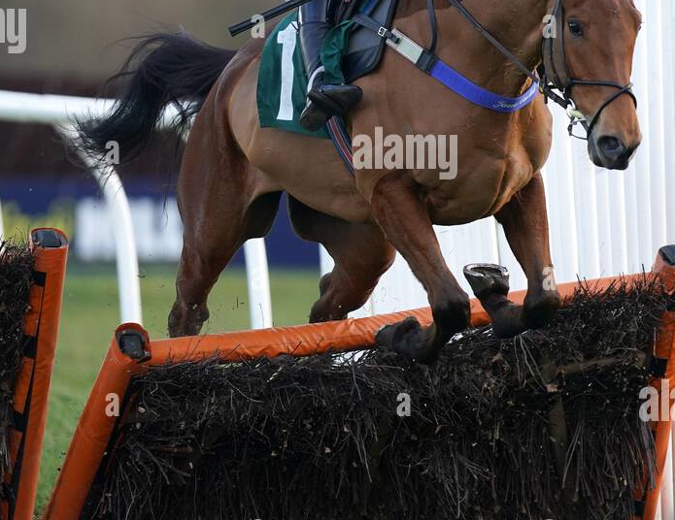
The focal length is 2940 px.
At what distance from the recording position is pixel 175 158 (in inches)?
485

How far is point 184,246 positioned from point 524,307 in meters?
2.83

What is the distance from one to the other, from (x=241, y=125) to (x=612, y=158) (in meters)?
2.72

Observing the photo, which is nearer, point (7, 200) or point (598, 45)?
point (598, 45)

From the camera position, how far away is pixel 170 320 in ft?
37.2

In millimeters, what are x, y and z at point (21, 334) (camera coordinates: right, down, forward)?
(-959, 226, 8968)

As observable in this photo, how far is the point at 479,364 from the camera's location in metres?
9.09

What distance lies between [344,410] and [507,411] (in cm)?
60

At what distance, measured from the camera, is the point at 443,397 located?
9099mm

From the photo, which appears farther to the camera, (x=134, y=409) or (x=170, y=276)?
(x=170, y=276)

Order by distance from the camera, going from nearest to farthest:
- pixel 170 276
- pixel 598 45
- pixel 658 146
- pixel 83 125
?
pixel 598 45
pixel 658 146
pixel 83 125
pixel 170 276

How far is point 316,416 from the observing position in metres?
9.08

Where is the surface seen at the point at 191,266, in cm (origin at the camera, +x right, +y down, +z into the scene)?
(-55, 2, 1119)

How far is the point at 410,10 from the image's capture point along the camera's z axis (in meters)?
9.33

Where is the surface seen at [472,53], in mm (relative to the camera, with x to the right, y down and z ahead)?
(407, -623, 8857)

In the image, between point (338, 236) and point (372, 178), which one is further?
point (338, 236)

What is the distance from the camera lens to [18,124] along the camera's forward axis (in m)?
28.8

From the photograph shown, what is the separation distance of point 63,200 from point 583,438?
16.7m

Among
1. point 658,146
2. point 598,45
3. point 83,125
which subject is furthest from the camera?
point 83,125

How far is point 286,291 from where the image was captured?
2457cm

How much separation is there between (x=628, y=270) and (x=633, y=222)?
0.17 meters

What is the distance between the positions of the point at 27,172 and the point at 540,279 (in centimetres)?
2037

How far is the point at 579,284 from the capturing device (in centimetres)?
923
